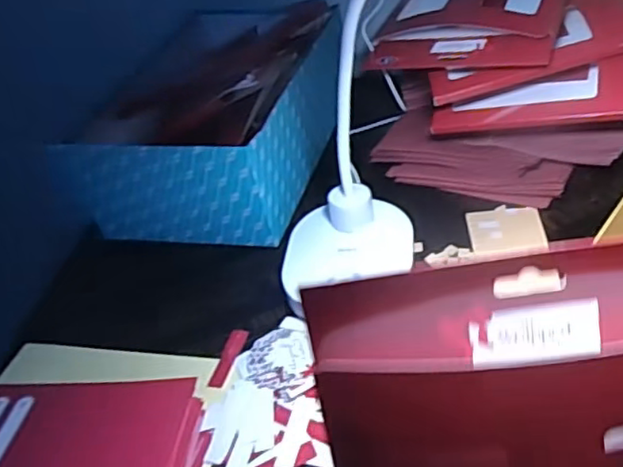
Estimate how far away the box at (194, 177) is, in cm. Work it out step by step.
Endpoints: (54, 164), (340, 22)
Actual size: about 35.9 cm
Apparent size = sqrt((340 - 54)^2 + (164 - 22)^2) = 319 px
Focal length: about 630 px
Depth = focal length * actual size / apparent size = 630 * 35.9 / 319 = 70.9 cm
